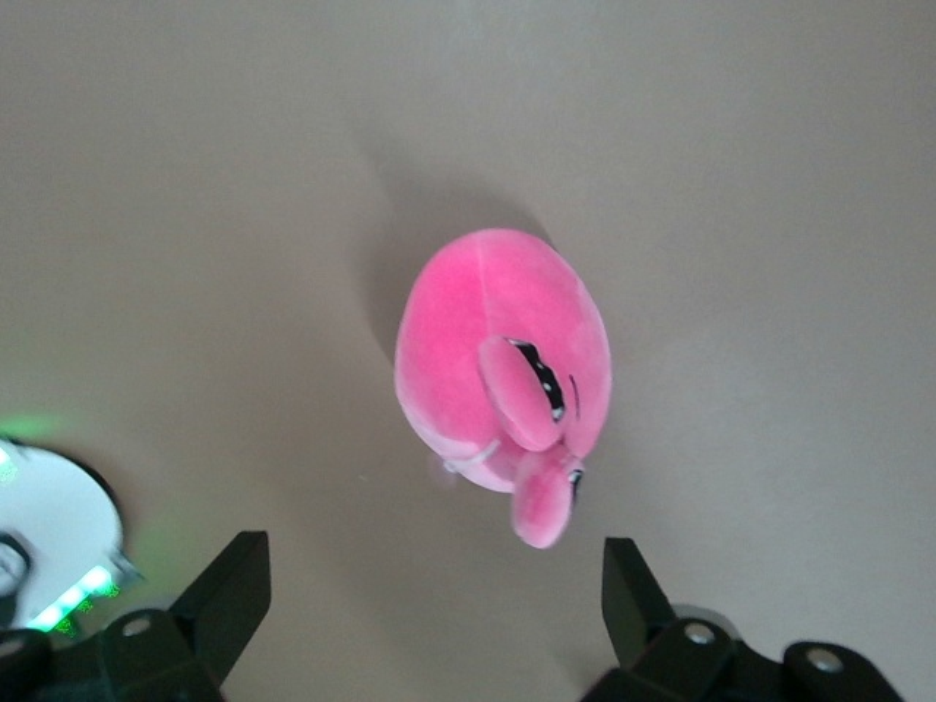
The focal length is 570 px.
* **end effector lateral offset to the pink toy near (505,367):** right: 26 millimetres
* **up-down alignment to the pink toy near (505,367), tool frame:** up: 46 millimetres
